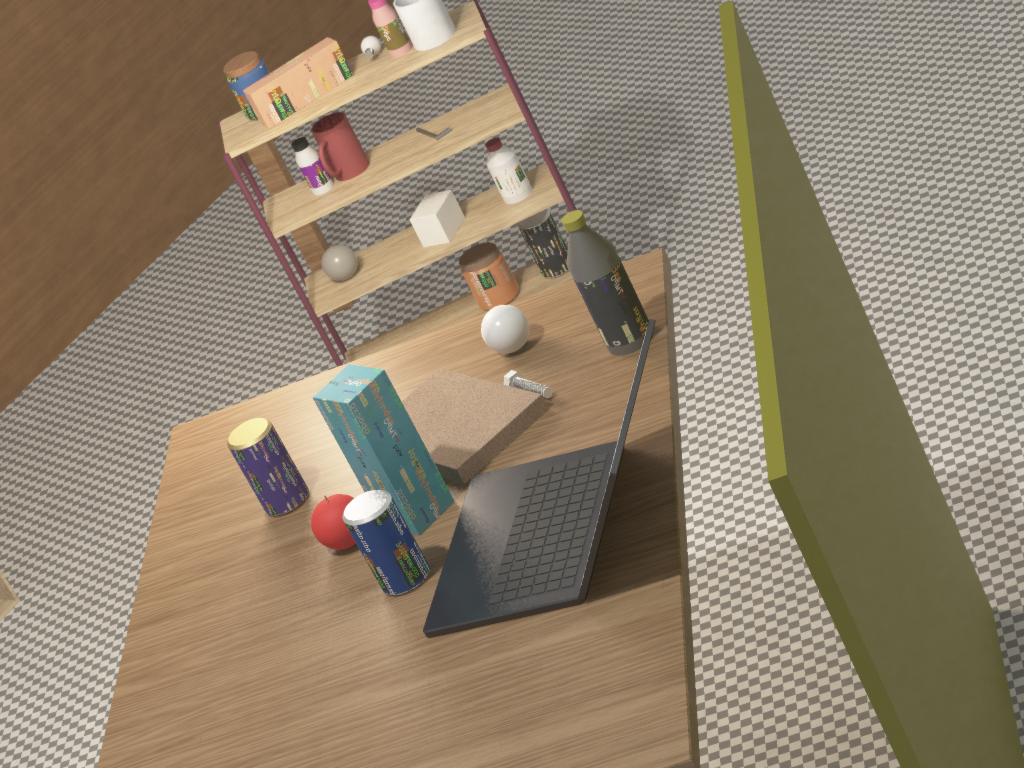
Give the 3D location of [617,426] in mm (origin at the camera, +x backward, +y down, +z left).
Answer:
(-3650, 54, -135)

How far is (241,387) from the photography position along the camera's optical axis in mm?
5959

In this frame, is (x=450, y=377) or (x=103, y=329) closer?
(x=450, y=377)

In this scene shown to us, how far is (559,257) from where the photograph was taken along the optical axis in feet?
17.515

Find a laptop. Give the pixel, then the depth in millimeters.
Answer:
(529,534), 3502 millimeters

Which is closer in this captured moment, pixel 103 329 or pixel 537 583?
pixel 537 583

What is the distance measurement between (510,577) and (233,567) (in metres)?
0.485

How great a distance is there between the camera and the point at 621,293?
147.55 inches

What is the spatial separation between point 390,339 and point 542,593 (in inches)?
82.34

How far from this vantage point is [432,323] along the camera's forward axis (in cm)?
541.6

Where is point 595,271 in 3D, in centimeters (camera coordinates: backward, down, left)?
(-372.3, -14.7, -10.9)

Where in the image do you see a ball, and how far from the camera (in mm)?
(505,329), 3880 mm

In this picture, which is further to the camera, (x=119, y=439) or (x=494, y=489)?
(x=119, y=439)

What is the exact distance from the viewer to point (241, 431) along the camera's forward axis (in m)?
3.793

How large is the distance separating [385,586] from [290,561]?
0.224 m

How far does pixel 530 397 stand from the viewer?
374.9 cm

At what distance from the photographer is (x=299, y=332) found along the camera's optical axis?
6.056 metres

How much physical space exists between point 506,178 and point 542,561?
1.899 meters

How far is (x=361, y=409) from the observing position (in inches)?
139.54
